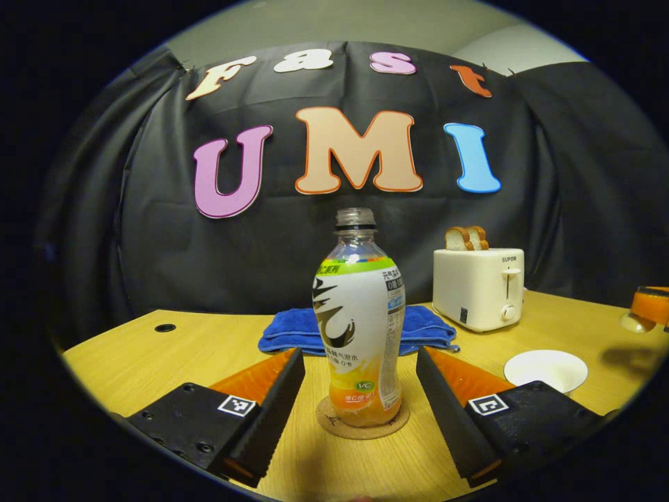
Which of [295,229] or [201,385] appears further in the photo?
[295,229]

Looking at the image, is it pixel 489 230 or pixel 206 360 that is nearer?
pixel 206 360

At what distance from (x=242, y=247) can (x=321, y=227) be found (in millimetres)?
243

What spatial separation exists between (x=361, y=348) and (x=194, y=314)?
0.593 meters

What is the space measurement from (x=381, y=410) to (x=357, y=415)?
2.0 centimetres

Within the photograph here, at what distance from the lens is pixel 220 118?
1.960 ft

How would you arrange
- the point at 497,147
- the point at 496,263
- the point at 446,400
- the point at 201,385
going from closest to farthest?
the point at 446,400 < the point at 201,385 < the point at 496,263 < the point at 497,147

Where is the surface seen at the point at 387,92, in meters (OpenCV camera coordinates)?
(0.164, -0.650, 0.592)

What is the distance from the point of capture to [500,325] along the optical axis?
0.309 m

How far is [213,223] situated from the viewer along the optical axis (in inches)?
24.35

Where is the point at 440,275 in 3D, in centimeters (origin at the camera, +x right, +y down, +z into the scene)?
(24.3, 6.5, 47.1)

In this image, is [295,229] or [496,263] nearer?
[496,263]

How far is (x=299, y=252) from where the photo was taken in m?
0.623

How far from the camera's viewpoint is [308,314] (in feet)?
1.340

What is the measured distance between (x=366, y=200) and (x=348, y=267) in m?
0.523

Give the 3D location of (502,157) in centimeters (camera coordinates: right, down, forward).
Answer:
(60.8, -40.7, 58.8)

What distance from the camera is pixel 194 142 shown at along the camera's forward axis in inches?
23.99

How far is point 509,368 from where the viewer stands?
0.415 feet

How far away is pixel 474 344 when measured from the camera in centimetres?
29.0

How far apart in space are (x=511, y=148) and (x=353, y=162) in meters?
0.651

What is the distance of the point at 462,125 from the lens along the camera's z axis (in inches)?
23.56

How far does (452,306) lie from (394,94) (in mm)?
800

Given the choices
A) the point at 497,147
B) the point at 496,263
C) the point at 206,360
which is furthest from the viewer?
the point at 497,147
